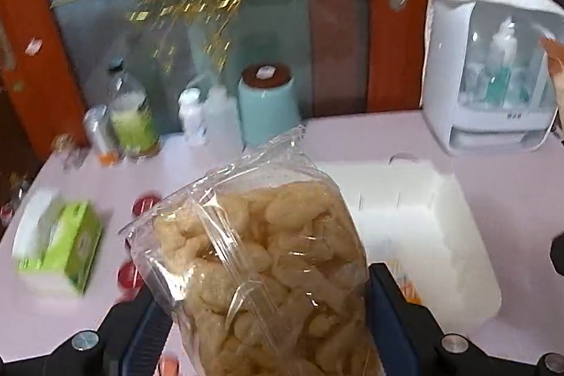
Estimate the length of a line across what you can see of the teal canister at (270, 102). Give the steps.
Physical size ~ 10.1 cm
Edges: (239, 108), (296, 97)
Size in pixels = sqrt((296 - 239)**2 + (108 - 97)**2) = 58 px
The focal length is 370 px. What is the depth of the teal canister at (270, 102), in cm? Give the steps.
Distance from the camera = focal length * physical size / size in pixels = 370 * 10.1 / 58 = 64.4 cm
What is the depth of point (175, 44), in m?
0.67
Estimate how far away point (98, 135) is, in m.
0.65
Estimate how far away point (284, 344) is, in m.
0.09
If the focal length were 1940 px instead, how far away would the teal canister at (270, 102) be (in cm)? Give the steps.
Distance from the camera = focal length * physical size / size in pixels = 1940 * 10.1 / 58 = 337.8 cm
